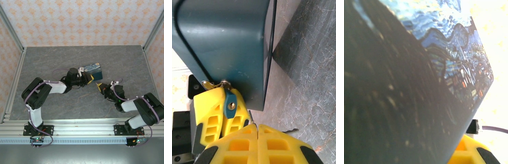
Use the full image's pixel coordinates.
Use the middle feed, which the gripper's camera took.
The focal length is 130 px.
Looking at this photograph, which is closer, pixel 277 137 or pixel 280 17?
pixel 277 137

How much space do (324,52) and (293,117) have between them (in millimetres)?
126

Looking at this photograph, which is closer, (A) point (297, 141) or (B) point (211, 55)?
(A) point (297, 141)

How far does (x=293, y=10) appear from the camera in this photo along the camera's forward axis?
179 mm

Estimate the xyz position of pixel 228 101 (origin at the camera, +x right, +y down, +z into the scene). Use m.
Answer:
(-0.024, 0.019, 0.128)

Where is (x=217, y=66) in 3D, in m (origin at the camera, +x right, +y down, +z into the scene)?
(-0.030, -0.013, 0.111)

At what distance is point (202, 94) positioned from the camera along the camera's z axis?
0.139m

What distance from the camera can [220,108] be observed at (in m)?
0.130

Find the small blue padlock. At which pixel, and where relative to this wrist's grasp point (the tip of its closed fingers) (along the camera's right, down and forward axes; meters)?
[230, 101], offset (-0.026, -0.015, 0.036)

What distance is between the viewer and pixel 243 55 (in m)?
0.091

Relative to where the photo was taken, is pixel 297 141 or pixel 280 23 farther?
pixel 280 23

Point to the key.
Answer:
[251, 118]

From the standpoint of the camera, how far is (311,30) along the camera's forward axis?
0.148 m

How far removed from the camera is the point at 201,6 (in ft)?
0.255

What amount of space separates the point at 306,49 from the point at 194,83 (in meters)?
0.169

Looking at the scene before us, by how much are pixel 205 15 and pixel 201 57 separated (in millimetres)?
34

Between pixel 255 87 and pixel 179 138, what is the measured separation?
4.42 inches

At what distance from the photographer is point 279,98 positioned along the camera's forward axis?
10.71 inches

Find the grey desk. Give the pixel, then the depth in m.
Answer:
(325,68), 0.135 m

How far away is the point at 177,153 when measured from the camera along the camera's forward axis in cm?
15.8
